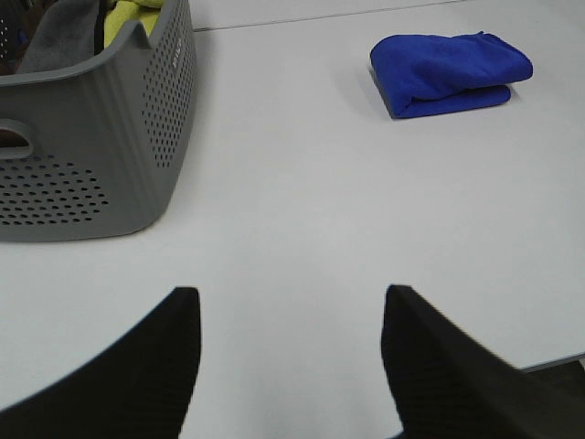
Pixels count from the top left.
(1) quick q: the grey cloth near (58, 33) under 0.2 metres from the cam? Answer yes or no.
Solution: No
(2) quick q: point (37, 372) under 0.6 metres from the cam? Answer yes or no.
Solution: Yes
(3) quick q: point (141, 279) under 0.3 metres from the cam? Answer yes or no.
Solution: No
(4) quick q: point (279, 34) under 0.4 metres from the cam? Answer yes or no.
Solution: No
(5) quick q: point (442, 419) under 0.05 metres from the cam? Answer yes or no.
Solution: No
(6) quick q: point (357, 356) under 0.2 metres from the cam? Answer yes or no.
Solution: No
